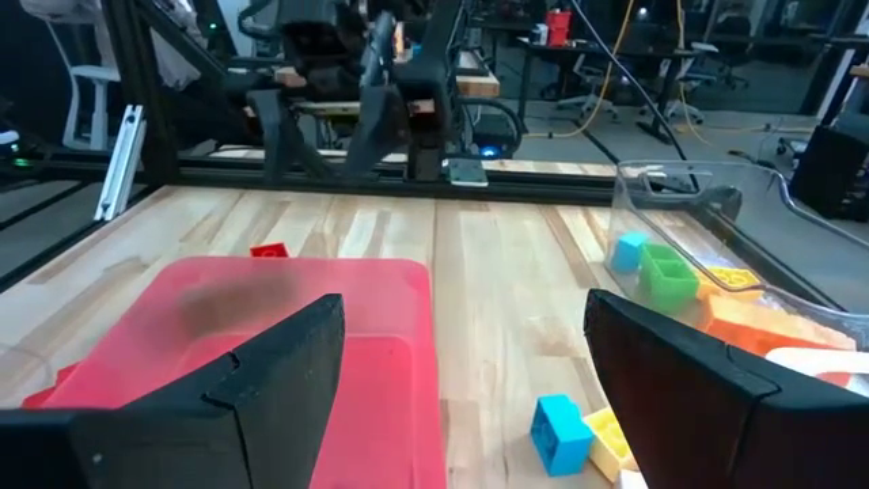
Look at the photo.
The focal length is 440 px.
To touch the yellow square plastic brick @ 611,455 and then the orange brick @ 758,328, should the gripper travel to the right or left?
Right
To crop away whatever lies beyond the orange brick @ 758,328, on the side opposite the yellow square plastic brick @ 611,455, which edge of the image would you trim, left or right?
Right
Which vertical edge of the picture, left or right, is furthest from the green brick @ 668,279?
Left
If the green brick @ 668,279 gets picked up only if it is not farther from the camera than the blue brick @ 562,436, does the green brick @ 668,279 get picked up?
No
Cutting a taut straight cable from the camera to each object, which object, the yellow square plastic brick @ 611,455 or the green brick @ 668,279, gets the shorter cable?
The yellow square plastic brick
